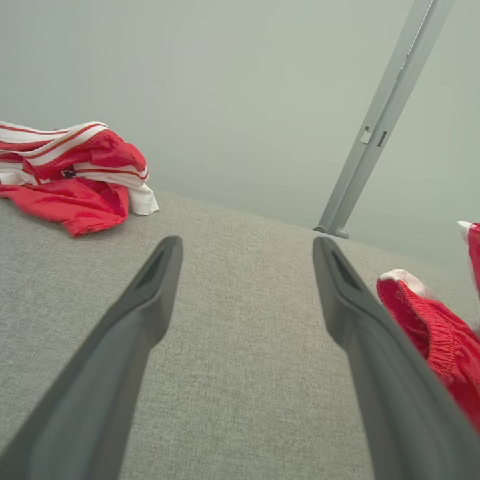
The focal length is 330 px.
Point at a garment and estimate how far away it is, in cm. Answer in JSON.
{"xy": [69, 172], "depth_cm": 35.2}
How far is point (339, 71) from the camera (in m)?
0.63
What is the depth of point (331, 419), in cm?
23.5
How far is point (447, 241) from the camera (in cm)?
81.1
